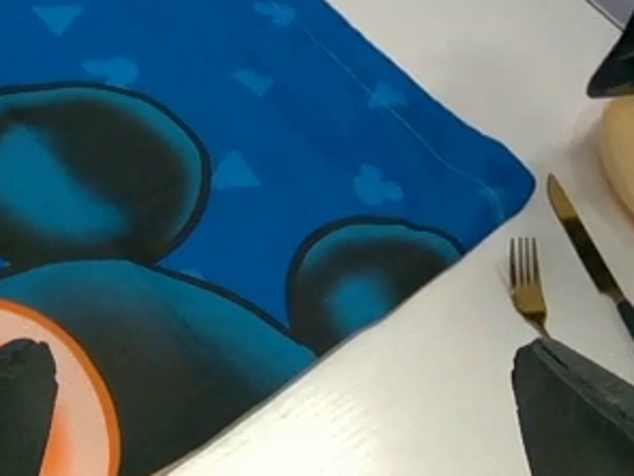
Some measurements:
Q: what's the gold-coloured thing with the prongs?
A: A fork
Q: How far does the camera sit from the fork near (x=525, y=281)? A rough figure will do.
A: 553 mm
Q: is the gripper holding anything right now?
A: No, there's nothing gripped between the fingers.
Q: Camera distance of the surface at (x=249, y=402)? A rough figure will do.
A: 442 mm
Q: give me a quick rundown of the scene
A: A blue printed cloth with a cartoon mouse-ear design covers much of a white surface. A fork and a knife lie to the right of it, and a pale rounded object with something black above it is cut off at the right edge. Dark gripper fingers show at the lower left and lower right.
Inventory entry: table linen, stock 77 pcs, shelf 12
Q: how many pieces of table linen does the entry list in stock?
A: The entry lists 77 pcs in stock.
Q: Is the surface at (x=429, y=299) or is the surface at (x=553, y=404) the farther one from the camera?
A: the surface at (x=429, y=299)
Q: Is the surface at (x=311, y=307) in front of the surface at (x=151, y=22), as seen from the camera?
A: yes
